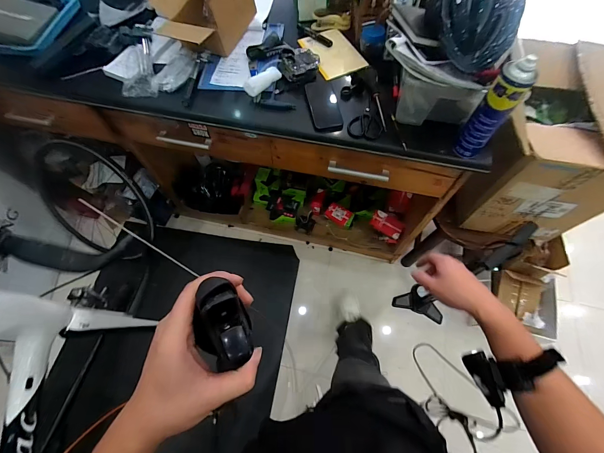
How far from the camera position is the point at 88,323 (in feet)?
2.250

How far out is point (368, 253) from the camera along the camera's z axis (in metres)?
1.468

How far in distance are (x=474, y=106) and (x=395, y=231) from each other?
687 mm

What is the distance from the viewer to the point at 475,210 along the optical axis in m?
1.072

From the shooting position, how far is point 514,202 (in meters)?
0.960

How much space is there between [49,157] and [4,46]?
1.428 feet

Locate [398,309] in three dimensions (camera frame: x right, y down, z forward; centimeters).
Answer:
(48.6, 41.8, 145.1)

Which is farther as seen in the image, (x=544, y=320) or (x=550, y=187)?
(x=544, y=320)

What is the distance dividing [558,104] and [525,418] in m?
1.183

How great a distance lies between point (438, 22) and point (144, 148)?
1.149m

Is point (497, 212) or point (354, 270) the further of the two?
point (354, 270)

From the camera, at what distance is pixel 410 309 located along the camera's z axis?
56.68 inches

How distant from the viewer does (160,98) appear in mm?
870

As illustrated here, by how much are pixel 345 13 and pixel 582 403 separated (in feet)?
3.736

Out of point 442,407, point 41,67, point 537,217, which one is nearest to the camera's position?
point 442,407

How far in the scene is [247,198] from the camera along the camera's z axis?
59.83 inches

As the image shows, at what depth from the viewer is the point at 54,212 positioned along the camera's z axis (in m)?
1.487

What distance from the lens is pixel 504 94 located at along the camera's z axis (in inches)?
22.38

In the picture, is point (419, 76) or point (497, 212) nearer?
point (419, 76)

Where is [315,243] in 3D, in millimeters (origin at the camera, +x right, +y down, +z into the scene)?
(73, 91, 1550)

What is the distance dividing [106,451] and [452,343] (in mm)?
1452

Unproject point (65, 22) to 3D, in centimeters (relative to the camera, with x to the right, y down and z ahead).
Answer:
(-76.6, -66.0, 93.6)

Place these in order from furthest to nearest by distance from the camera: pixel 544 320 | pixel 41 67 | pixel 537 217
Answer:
pixel 544 320 → pixel 537 217 → pixel 41 67
